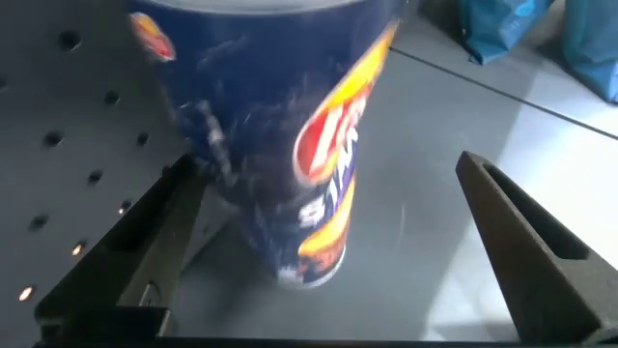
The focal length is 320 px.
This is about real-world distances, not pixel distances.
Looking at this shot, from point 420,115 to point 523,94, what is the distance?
0.119 metres

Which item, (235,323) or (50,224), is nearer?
(50,224)

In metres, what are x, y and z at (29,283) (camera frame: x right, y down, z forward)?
(-0.115, 0.043, 0.132)

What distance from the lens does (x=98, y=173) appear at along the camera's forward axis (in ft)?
0.443

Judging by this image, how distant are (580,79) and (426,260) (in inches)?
11.13

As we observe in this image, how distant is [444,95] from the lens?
13.60 inches

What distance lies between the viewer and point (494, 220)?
0.100 meters

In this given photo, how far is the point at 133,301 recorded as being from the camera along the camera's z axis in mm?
74

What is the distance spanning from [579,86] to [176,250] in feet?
1.417

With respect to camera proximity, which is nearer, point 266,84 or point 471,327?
point 266,84

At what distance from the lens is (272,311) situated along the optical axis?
214mm

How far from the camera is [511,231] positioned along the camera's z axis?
0.301ft

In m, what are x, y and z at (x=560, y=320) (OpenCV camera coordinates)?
(0.058, 0.033, 0.074)

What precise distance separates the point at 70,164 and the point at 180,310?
12.9 centimetres

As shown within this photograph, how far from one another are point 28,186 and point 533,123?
0.387 meters

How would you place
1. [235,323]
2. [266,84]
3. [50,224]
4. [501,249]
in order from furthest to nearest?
[235,323]
[50,224]
[501,249]
[266,84]

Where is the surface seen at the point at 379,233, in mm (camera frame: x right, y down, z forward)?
(56, 44, 257)

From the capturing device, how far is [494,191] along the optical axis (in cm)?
9.9

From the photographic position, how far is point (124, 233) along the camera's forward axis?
3.31 inches

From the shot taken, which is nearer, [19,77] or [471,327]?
[19,77]

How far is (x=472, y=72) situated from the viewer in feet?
1.193

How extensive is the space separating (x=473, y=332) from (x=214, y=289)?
0.576 feet

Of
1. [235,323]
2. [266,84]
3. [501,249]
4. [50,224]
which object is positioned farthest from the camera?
[235,323]
